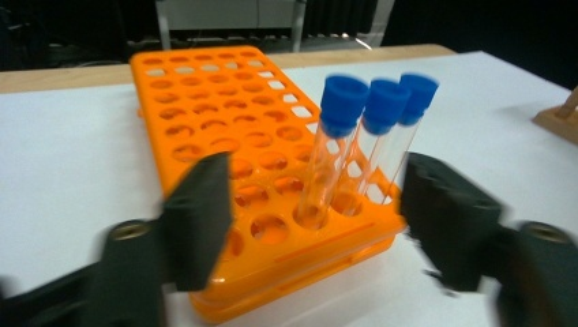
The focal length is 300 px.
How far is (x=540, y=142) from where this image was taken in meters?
0.335

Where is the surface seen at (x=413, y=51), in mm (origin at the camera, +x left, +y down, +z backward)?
(-246, -224, -582)

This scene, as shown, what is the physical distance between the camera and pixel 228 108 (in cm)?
22.6

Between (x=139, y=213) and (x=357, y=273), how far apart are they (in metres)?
0.147

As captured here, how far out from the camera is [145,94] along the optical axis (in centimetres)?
21.7

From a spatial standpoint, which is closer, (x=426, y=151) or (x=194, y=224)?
(x=194, y=224)

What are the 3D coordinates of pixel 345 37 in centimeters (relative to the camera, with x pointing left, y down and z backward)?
(-46.0, -103.5, -240.8)

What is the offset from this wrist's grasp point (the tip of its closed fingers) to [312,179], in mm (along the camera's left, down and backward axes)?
(-1, -1, -16)

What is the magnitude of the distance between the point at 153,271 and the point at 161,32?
165.2 centimetres

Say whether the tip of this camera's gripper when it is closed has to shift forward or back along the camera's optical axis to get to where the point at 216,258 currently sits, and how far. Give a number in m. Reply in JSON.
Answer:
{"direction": "back", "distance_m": 0.032}

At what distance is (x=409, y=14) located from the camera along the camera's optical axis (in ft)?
4.438

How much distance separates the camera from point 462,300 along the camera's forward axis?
0.178m

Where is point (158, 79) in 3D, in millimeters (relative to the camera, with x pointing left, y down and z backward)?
(104, -68, -236)

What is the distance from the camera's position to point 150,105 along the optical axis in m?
0.207

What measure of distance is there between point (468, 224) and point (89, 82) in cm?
40.1

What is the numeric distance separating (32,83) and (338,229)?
1.238 ft

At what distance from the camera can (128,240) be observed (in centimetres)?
6.3

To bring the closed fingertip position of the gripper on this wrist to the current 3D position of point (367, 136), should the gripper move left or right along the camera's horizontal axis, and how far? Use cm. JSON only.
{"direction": "right", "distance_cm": 2.4}

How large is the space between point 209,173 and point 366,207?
0.335ft

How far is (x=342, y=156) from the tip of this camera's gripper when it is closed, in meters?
0.018

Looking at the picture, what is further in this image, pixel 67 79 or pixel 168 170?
pixel 67 79

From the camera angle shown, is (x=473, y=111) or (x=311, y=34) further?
(x=311, y=34)

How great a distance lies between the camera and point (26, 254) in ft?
0.546

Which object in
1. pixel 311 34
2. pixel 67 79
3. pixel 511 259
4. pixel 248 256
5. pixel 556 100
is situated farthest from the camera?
pixel 311 34

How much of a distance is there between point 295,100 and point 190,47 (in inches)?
72.52

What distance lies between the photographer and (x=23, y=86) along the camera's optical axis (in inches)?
12.54

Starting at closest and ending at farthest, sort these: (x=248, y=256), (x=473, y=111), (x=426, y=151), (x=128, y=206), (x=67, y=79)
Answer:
(x=248, y=256), (x=128, y=206), (x=426, y=151), (x=67, y=79), (x=473, y=111)
